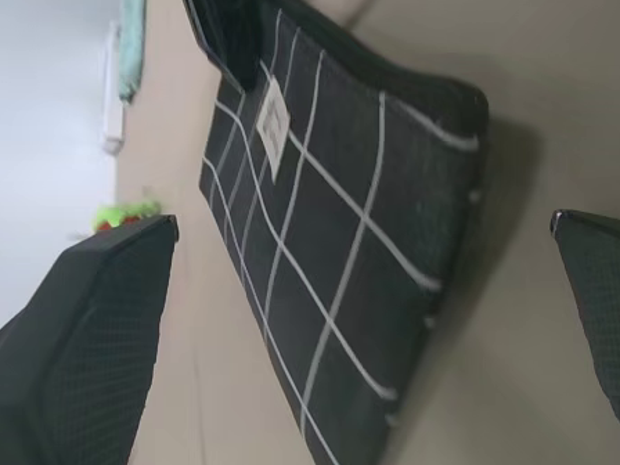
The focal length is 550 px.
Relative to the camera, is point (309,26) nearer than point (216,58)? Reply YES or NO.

YES

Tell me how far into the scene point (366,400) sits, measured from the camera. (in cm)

It's 15.1 cm away.

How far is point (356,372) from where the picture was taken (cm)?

Depth: 15.4 cm.

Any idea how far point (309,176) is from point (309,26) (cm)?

~5.1 cm

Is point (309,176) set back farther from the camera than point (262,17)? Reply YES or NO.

NO

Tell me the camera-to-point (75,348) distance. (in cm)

Roughly 6.3 cm from the viewpoint.

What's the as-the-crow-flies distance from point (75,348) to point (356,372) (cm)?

Best guess: 10.3 cm.

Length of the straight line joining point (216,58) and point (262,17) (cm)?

Around 2.9 cm.

